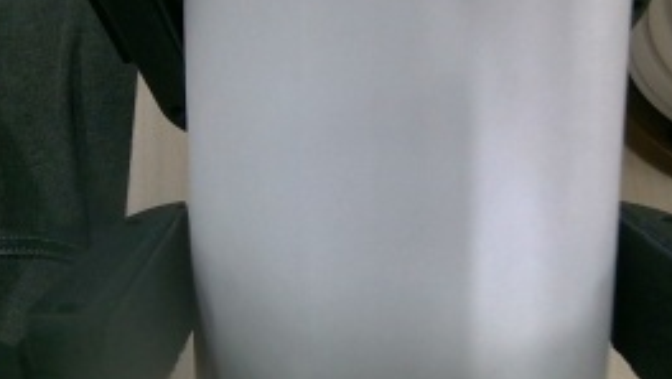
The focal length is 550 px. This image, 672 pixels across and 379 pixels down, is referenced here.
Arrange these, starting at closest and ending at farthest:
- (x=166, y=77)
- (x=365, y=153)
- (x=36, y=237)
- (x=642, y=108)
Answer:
(x=365, y=153) < (x=166, y=77) < (x=642, y=108) < (x=36, y=237)

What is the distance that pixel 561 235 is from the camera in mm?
68

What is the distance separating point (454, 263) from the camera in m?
0.06

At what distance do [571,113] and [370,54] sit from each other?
25 mm

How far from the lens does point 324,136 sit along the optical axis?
64 mm

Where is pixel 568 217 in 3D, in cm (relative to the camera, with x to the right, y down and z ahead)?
(2.9, 0.3, 6.8)

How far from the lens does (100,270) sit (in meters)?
0.07

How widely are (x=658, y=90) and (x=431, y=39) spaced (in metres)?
0.17

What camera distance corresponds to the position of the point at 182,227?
0.282 ft

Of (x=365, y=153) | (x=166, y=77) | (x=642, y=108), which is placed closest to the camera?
(x=365, y=153)

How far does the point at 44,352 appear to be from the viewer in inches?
2.34

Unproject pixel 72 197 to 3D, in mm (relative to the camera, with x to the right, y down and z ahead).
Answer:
(-139, 4, 292)

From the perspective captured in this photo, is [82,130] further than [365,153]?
Yes

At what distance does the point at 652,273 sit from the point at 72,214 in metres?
0.28

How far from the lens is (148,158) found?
8.73 inches

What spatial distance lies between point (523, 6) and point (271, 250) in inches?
1.60

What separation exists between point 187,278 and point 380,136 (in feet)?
0.14

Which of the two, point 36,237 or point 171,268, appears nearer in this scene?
point 171,268

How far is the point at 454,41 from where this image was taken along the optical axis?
6.1 cm

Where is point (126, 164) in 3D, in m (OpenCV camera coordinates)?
(-0.114, -0.014, 0.300)

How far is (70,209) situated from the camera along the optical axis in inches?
11.43

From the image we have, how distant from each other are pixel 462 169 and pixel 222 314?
38 millimetres
